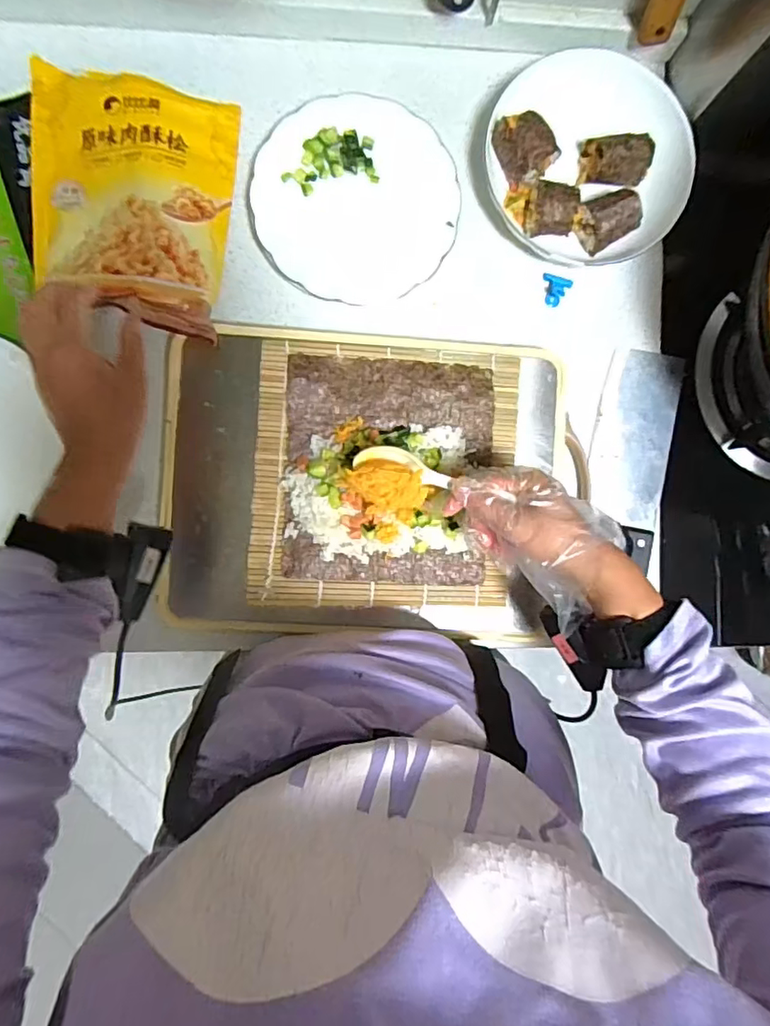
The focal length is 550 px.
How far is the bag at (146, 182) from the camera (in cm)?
48.2
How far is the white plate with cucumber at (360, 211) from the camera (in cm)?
51.9
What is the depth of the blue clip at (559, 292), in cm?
54.1
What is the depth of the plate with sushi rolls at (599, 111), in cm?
52.1
